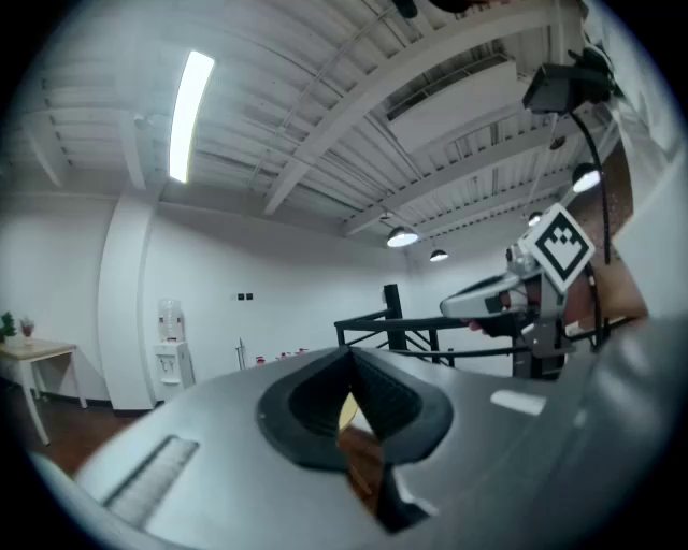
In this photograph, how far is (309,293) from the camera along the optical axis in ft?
8.57

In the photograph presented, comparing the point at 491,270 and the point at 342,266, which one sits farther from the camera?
the point at 491,270

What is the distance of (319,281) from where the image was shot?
9.213 ft

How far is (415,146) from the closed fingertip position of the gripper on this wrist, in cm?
194.1

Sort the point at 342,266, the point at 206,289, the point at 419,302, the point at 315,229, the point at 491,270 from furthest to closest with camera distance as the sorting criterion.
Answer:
the point at 419,302, the point at 491,270, the point at 342,266, the point at 315,229, the point at 206,289

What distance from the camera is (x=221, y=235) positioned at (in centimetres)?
181.4

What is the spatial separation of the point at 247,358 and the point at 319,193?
100.93 inches

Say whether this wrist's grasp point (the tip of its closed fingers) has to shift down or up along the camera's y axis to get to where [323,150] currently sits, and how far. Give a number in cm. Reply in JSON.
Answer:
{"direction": "up", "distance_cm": 126.7}

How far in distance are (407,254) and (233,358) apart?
5985mm

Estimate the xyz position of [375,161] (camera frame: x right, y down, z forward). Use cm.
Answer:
(40.3, -149.3, 186.4)

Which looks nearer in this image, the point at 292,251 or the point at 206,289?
the point at 206,289

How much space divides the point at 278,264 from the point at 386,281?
296.4 cm

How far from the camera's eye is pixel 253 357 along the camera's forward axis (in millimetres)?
1800

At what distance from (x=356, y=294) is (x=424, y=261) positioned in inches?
138.22

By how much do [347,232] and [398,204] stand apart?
122.1 centimetres

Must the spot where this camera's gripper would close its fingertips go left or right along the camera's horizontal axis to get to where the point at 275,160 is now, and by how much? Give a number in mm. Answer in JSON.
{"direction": "left", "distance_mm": 833}

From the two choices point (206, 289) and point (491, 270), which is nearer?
point (206, 289)

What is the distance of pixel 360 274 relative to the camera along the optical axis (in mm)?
3637

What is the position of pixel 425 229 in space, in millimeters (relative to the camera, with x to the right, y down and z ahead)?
(2127, -1213, 3976)

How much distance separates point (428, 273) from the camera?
539.6 cm

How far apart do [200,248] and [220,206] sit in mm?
624

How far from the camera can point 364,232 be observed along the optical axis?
13.384 ft

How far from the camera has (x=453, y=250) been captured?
4822 mm

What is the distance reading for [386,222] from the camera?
3.80 m

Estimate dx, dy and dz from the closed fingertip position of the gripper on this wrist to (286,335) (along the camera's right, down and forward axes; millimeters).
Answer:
(-851, 826, 2077)

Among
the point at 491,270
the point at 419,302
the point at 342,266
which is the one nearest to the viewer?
the point at 342,266

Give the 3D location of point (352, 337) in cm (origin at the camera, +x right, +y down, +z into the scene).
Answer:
(13.6, 121.9, 301.3)
